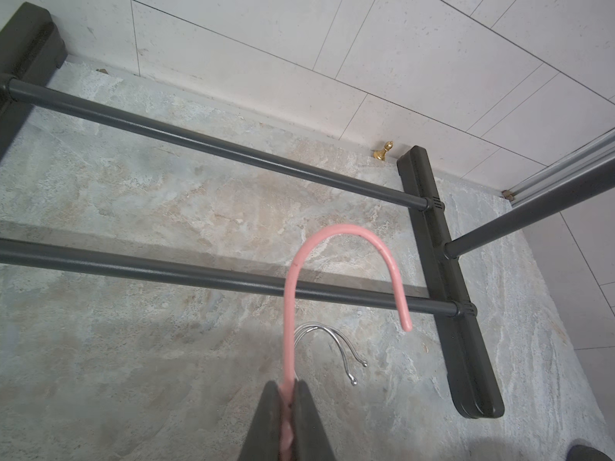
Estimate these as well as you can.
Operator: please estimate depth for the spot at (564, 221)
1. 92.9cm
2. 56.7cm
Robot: 2
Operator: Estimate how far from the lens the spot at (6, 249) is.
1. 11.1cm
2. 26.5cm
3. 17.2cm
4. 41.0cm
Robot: 3
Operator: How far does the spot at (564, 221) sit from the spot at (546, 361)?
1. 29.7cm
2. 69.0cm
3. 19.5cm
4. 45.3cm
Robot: 1
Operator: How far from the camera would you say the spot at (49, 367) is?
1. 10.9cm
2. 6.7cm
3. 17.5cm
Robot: 3
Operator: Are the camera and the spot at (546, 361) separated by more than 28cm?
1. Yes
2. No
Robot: 1
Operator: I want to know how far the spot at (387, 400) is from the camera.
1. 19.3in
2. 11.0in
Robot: 2
